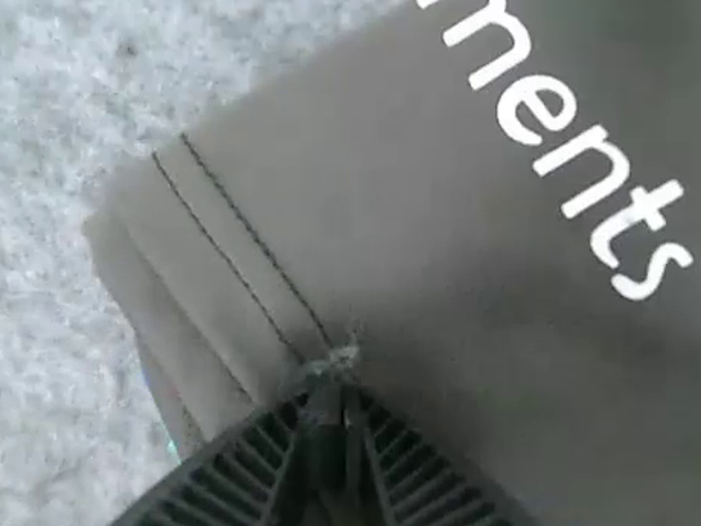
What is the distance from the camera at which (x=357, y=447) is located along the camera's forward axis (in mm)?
114

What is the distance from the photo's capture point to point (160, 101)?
6.47 inches

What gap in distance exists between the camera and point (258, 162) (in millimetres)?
145

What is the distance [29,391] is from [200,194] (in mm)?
65

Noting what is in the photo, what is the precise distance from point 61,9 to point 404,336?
108 mm

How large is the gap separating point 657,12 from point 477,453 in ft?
0.325

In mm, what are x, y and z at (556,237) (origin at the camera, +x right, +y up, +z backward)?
(42, 5, -141)

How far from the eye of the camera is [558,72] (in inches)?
5.73

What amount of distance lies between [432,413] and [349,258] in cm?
3.5

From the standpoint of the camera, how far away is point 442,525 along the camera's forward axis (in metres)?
0.091

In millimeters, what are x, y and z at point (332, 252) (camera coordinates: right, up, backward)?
(-4, 2, -141)

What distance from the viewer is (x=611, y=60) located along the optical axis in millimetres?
146

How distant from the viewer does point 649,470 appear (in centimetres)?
13.4

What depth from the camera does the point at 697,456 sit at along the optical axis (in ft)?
0.439

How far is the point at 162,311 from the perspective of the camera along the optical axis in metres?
0.145

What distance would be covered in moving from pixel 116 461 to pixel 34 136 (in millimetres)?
78

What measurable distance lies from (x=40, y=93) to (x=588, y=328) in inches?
5.18

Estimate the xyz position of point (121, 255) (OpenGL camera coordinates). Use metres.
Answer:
(-0.049, 0.002, -0.150)
